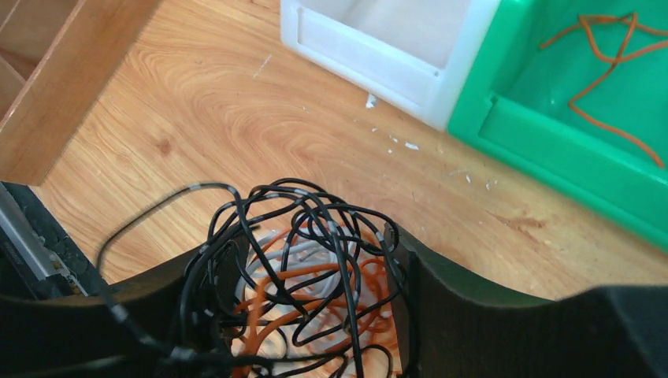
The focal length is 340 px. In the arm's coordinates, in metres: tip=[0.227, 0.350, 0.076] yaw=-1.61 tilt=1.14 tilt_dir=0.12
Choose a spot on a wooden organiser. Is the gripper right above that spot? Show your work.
Wooden organiser: pixel (65, 37)
Going straight down, the gripper lands at: (355, 243)
Gap right in the image ~ -0.231 m
Gap up in the image ~ 0.169 m
Image right, in the arm's axes = (cos(yaw), sin(yaw)) = (cos(-1.61), sin(-1.61)) = (-0.039, -0.999)
Image up, in the arm's axes = (-sin(yaw), cos(yaw)) = (0.999, -0.039)
Move = gap right * image right + gap up * image up = -0.231 * (-0.039, -0.999) + 0.169 * (0.999, -0.039) = (0.178, 0.224) m
Target = tip + move = (0.227, 0.350) + (0.178, 0.224) = (0.405, 0.574) m
Distance to move = sqrt(0.178**2 + 0.224**2) = 0.286 m
Lined up (within 0.02 m)? 0.286 >= 0.02, so no
